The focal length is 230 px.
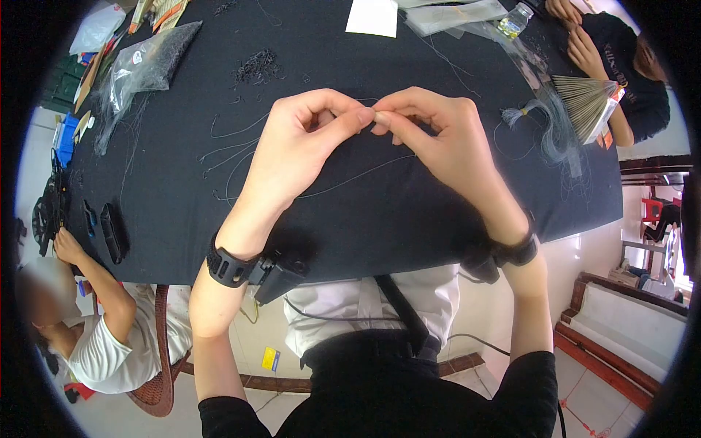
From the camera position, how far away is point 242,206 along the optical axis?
5.68 inches

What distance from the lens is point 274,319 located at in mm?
996

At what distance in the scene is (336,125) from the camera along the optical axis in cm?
14.4

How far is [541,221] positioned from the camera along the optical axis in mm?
252

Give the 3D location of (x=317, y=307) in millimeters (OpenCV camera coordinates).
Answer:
(-79, 162, 422)

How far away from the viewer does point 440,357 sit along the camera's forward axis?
3.176 feet

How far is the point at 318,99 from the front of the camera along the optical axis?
0.478 feet

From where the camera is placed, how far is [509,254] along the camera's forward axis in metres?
0.20

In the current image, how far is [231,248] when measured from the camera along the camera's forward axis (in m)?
0.16

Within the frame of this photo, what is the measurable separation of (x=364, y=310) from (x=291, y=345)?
0.593ft

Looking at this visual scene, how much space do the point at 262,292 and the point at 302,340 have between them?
0.27 m

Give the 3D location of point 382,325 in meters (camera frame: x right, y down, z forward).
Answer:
(0.050, 0.195, 0.406)

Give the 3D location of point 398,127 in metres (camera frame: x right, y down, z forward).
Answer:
(0.032, -0.075, 0.159)

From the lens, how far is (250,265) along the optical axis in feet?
0.60
